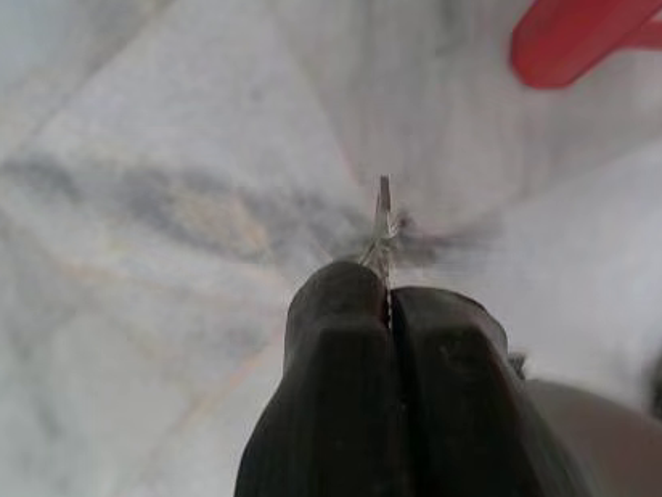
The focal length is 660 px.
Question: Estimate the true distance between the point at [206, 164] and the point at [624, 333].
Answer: Around 44.2 centimeters.

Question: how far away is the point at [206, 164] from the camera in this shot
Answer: Around 64.9 centimeters.

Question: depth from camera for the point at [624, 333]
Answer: Around 63.3 centimeters.

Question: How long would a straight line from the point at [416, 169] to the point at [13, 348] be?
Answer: Around 43.5 centimeters.

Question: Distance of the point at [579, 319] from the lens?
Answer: Around 63.2 centimeters.

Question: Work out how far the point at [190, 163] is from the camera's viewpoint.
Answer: Around 64.9 centimeters.

